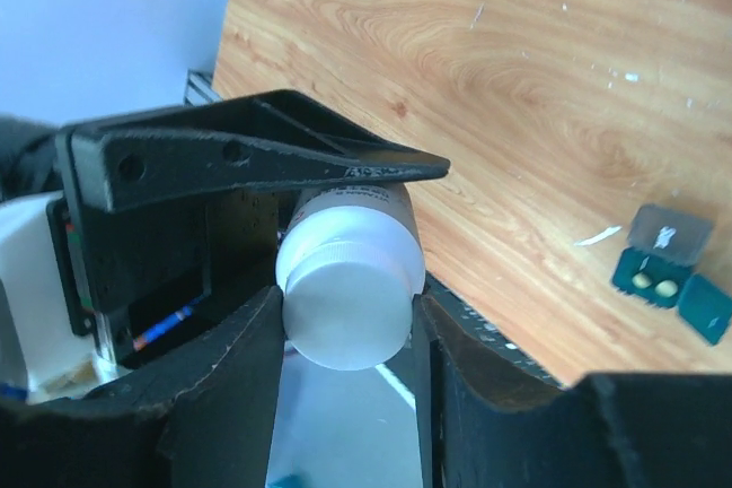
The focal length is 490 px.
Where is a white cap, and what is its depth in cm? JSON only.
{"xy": [346, 304], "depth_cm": 13.8}
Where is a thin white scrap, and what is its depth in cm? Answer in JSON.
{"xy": [613, 231], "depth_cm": 33.0}
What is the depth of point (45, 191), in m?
0.185
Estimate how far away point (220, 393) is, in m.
0.089
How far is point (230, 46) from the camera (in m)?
0.642
